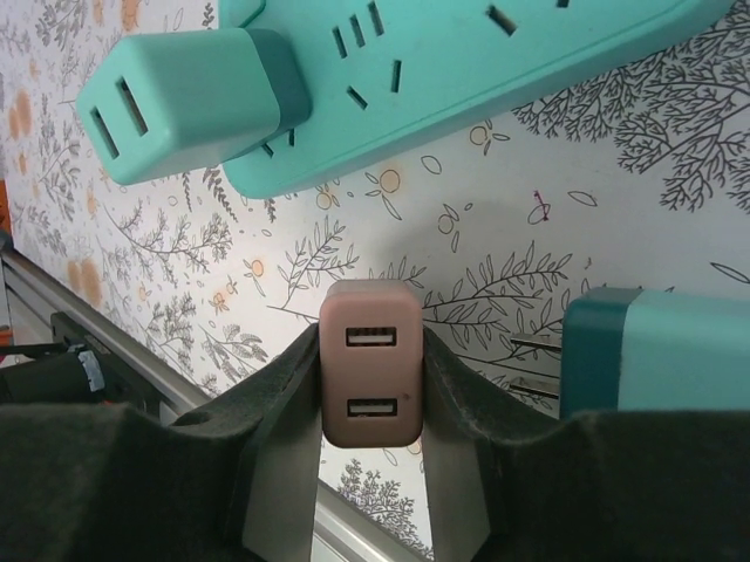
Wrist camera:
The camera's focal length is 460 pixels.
> To guard the teal plug located at <176, 102> against a sideways collision with the socket located at <400, 73>, on which side of the teal plug located at <176, 102> should a bumper go, right or left?
Right
> If I tell someone standing where the camera is to look left of the teal plug located at <176, 102> to find the socket located at <400, 73>, is that correct advice?
No
